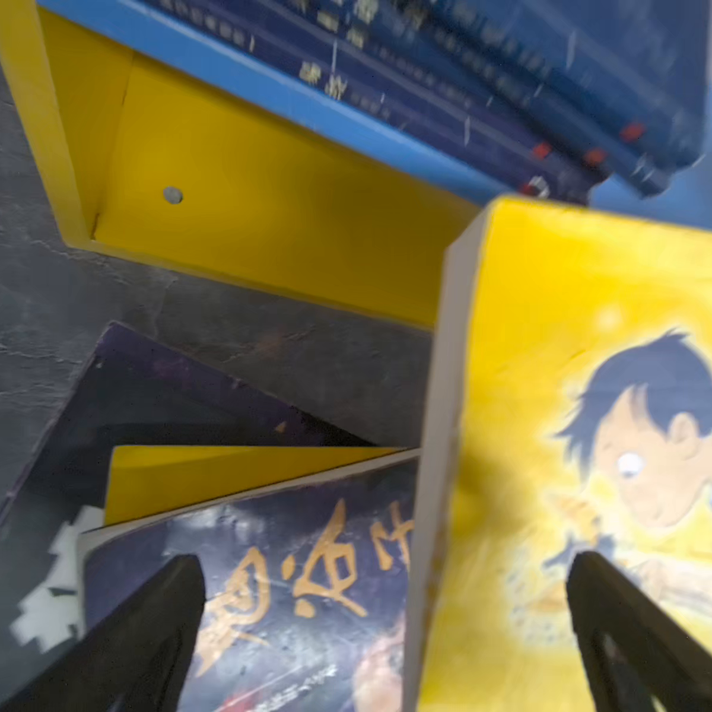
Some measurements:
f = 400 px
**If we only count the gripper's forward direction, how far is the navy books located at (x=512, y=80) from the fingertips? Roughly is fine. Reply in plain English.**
Approx. 7 cm.

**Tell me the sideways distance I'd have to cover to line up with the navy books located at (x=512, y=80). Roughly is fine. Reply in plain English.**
4 cm to the right.

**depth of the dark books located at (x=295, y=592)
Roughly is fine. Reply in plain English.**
Approximately 16 cm.

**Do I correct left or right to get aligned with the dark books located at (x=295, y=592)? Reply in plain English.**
Confirmed: left.

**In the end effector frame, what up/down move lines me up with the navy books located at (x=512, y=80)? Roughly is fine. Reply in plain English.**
Move 10 cm up.

